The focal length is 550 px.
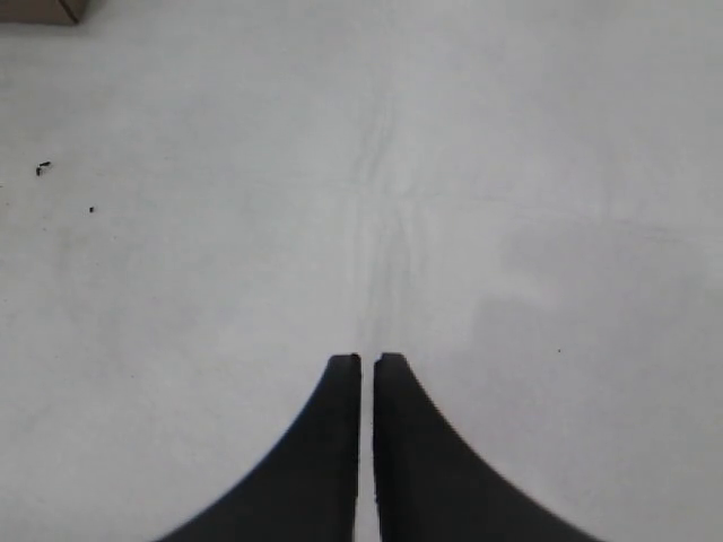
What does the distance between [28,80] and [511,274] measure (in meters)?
0.312

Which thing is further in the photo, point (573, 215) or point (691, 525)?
point (573, 215)

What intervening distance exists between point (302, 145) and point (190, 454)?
0.176 m

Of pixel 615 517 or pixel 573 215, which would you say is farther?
pixel 573 215

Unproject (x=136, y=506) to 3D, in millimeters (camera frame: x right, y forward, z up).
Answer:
(-103, 248, -116)

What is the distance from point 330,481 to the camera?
0.072m

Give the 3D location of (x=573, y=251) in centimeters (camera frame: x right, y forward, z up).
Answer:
(11.1, 29.9, -0.3)

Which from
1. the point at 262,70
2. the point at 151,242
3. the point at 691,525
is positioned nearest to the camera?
the point at 691,525

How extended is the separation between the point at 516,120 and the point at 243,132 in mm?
164

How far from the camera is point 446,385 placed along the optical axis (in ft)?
0.887

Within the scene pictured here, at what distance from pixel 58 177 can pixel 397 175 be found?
19.2cm

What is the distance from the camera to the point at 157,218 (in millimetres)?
305

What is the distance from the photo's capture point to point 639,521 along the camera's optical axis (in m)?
0.247

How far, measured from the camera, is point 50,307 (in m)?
0.284

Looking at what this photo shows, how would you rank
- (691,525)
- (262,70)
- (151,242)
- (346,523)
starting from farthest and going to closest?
(262,70)
(151,242)
(691,525)
(346,523)

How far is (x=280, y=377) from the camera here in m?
0.271

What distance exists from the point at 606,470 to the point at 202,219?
0.238m

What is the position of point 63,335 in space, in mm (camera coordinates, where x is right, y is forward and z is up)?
(-152, 279, -45)

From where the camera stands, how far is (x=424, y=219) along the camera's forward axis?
1.006 ft

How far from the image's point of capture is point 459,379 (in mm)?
272

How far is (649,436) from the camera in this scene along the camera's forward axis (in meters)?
0.262

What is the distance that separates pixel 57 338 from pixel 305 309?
12.4 centimetres

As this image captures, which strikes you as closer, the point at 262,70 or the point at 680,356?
the point at 680,356
